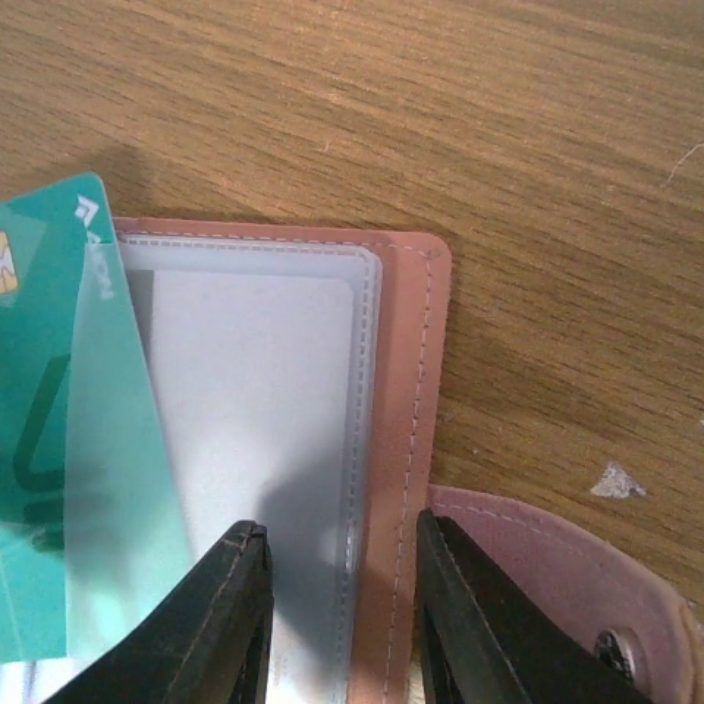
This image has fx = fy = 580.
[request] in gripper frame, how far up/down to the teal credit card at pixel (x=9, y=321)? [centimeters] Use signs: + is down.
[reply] -3
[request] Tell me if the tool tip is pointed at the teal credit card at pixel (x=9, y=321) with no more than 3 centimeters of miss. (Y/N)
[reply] N
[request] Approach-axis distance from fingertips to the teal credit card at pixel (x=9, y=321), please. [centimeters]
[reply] 3
